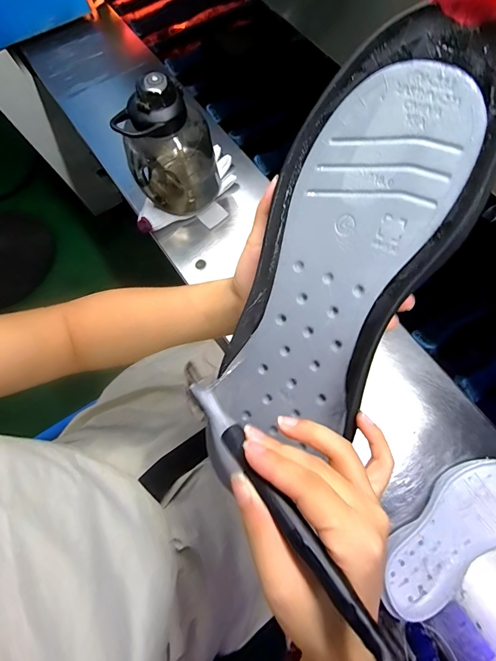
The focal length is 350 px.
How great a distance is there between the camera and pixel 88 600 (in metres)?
0.230

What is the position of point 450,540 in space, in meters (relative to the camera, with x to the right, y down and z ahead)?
(0.253, 0.250, 0.452)

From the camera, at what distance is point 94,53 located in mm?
735

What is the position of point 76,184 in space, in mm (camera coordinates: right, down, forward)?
(-544, -486, 1121)

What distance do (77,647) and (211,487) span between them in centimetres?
20.5

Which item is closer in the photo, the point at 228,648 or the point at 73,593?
the point at 73,593

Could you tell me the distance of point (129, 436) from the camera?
16.91 inches

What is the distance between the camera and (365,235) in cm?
22.8

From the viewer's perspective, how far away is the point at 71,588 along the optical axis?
22.4cm

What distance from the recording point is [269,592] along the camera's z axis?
0.192 m

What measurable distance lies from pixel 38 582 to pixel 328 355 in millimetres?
199

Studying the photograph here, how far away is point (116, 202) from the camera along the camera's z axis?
4.084 feet

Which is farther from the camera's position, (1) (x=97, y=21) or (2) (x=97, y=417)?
(1) (x=97, y=21)

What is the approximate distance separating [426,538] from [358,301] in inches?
14.75

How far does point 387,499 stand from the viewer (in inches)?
19.69

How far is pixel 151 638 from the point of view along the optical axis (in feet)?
0.874

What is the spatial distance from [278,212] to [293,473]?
0.168 meters

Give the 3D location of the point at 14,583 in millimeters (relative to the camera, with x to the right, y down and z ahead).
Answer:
(-107, 114, 198)

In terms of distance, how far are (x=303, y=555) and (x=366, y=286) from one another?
15.6cm

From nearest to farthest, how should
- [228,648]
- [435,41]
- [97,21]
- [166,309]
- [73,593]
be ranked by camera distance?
[435,41]
[73,593]
[166,309]
[228,648]
[97,21]

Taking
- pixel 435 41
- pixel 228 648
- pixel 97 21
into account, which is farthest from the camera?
pixel 97 21

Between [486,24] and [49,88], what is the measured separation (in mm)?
861
